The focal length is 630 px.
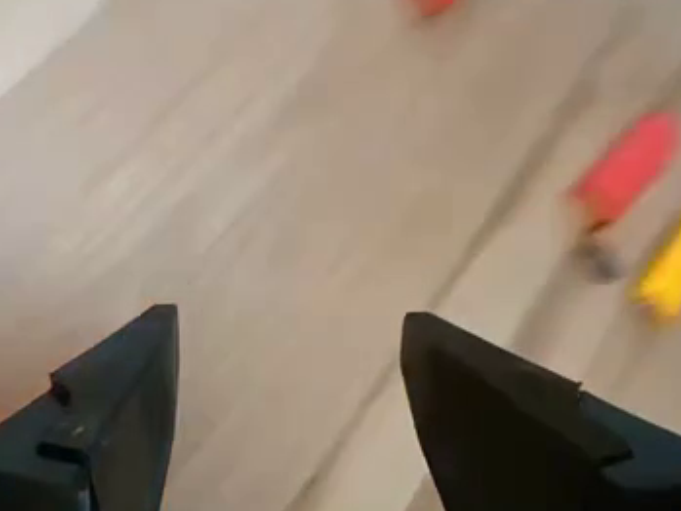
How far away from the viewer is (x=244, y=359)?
253 mm

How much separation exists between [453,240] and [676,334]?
6.85 inches

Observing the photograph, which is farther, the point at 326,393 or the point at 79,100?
the point at 326,393

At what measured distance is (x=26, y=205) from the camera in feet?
0.69

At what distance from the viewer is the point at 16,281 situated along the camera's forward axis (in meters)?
0.21

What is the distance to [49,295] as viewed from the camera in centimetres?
21.3

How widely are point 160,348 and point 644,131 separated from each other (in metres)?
0.38

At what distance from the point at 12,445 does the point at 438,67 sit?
0.30 m

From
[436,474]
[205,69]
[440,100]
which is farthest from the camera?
[440,100]

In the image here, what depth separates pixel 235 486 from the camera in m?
0.24

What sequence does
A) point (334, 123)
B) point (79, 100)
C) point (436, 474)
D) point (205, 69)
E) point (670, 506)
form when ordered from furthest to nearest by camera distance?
point (334, 123) → point (205, 69) → point (79, 100) → point (436, 474) → point (670, 506)

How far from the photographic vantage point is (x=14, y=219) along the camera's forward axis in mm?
209

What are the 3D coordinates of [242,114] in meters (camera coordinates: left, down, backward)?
(0.042, -0.060, -0.263)

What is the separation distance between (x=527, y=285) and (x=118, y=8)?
0.785 ft

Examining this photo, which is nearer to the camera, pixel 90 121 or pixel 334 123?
pixel 90 121

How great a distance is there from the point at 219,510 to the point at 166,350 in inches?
6.86

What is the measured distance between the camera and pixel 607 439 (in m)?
0.07

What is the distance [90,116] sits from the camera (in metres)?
0.23

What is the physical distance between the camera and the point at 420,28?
324 millimetres

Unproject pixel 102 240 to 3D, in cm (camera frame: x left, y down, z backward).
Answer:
(8.9, -0.5, -22.5)

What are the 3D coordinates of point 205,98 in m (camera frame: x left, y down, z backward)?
(0.056, -0.065, -0.255)
